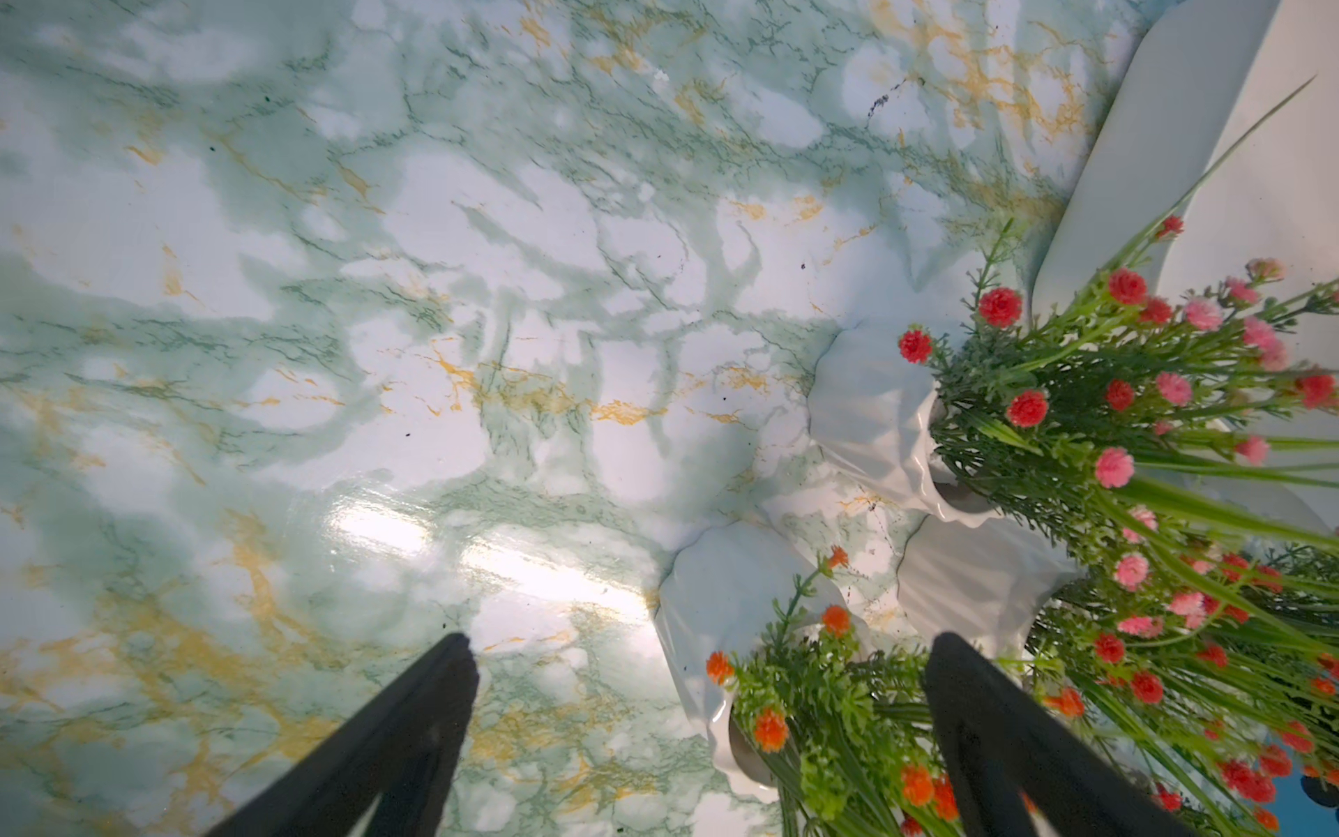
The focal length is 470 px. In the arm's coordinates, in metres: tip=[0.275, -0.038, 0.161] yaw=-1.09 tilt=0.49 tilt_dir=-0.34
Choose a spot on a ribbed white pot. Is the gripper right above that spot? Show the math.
Ribbed white pot: pixel (872, 396)
Where the gripper would land: (581, 460)
Error right in the image ≈ 0.128 m
Error up in the image ≈ 0.030 m
Image right, in the arm's axes = (cos(yaw), sin(yaw)) = (cos(-1.09), sin(-1.09)) = (0.462, -0.887)
Image up, in the arm's axes = (-sin(yaw), cos(yaw)) = (0.887, 0.462)
Move = error right * image right + error up * image up = 0.128 * (0.462, -0.887) + 0.030 * (0.887, 0.462) = (0.086, -0.100) m
Goal = tip + move = (0.275, -0.038) + (0.086, -0.100) = (0.361, -0.138) m
Length of the move = sqrt(0.086^2 + (-0.100)^2) = 0.132 m
Lined up (within 0.02 m)? 0.132 >= 0.02, so no
